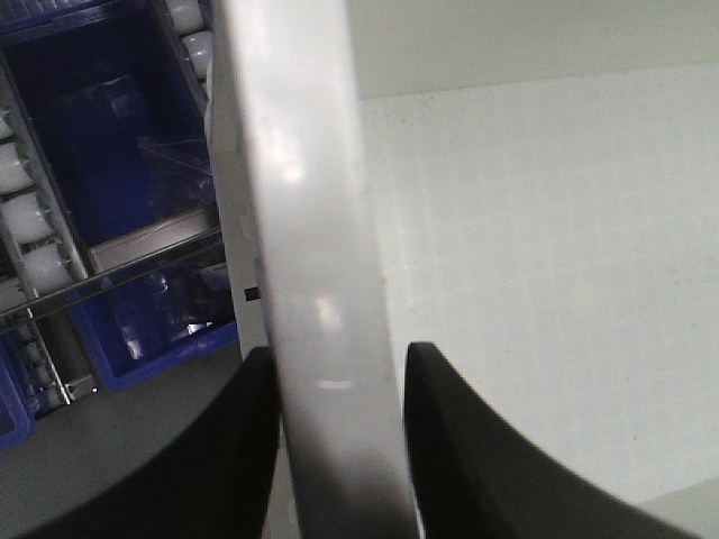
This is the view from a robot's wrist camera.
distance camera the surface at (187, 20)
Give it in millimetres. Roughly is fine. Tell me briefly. Depth: 562 mm.
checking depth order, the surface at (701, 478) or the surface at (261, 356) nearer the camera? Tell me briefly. The surface at (261, 356), I think.
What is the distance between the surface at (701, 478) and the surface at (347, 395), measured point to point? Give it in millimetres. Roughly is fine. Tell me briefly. Roughly 350 mm.
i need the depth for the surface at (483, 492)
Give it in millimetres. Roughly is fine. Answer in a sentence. Its depth is about 67 mm.
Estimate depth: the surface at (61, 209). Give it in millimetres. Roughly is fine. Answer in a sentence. That's 383 mm.
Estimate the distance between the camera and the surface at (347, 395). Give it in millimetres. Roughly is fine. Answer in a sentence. The surface at (347, 395) sits about 81 mm away.
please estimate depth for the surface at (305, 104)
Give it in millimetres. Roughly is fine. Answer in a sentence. The depth is 85 mm.
